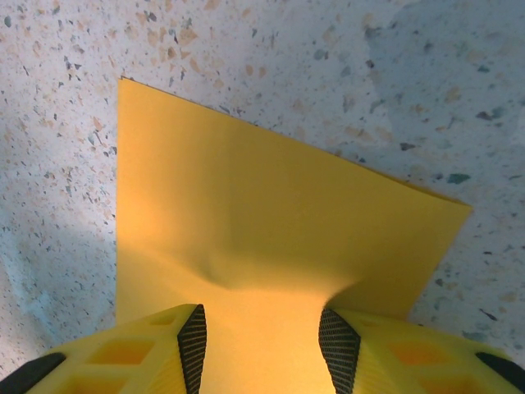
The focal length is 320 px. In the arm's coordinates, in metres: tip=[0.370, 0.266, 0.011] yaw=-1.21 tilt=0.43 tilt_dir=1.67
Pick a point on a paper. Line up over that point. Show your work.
Paper: pixel (245, 213)
Spot straight below the gripper: (274, 309)
Gap right in the picture ≈ -0.008 m
Gap up in the picture ≈ 0.031 m
Picture right, in the arm's axes = (cos(yaw), sin(yaw)) = (cos(-1.21), sin(-1.21)) = (0.353, -0.936)
Picture up, in the arm's axes = (-sin(yaw), cos(yaw)) = (0.936, 0.353)
Move = gap right · picture right + gap up · picture up = -0.008 · (0.353, -0.936) + 0.031 · (0.936, 0.353) = (0.026, 0.018) m
Goal = tip + move = (0.370, 0.266) + (0.026, 0.018) = (0.396, 0.284) m
Distance to move = √(0.026² + 0.018²) = 0.032 m
Lined up to begin with (within 0.02 m)? 0.032 ≥ 0.02, so no
